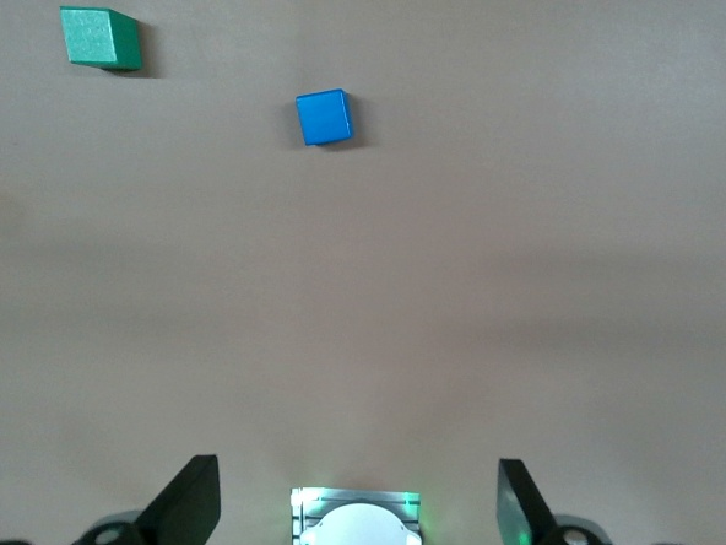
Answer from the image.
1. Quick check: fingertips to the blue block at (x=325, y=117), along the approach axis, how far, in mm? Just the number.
356
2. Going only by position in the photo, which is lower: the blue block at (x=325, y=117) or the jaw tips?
The jaw tips.
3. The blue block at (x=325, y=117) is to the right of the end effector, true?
No.
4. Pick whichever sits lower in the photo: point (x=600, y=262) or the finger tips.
The finger tips.
